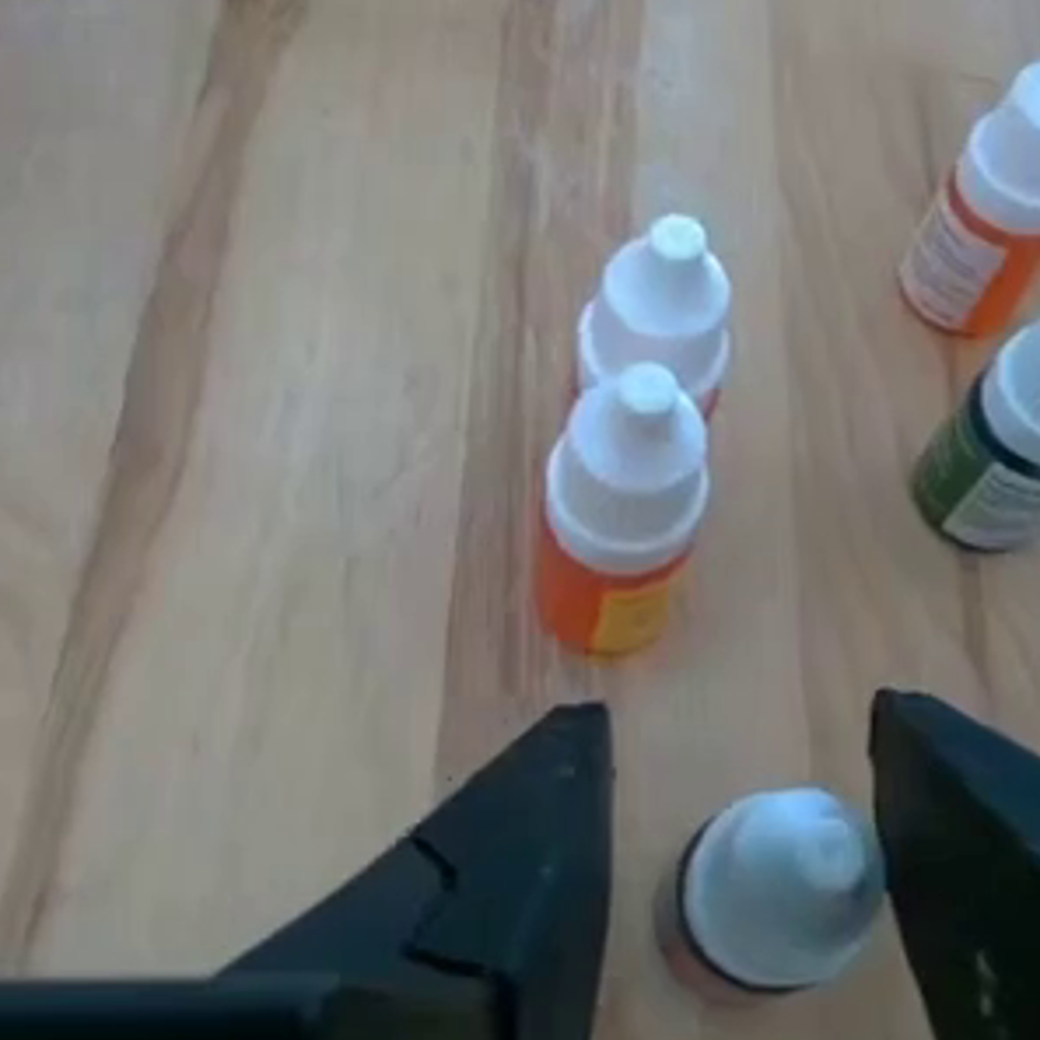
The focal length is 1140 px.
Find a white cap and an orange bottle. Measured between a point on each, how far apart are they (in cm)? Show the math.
White cap: at (656, 320), depth ≈ 12.3 cm
Orange bottle: at (625, 477), depth ≈ 11.5 cm
Gap in the image plane ≈ 1.8 cm
Depth gap = 12.3 − 11.5 = 0.8 cm
Straight-line distance = √(gap in the image plane² + depth gap²) = √(1.8² + 0.8²) = 2.0 cm
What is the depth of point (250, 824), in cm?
13.7
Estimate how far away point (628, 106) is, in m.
0.193
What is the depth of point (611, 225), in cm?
18.2
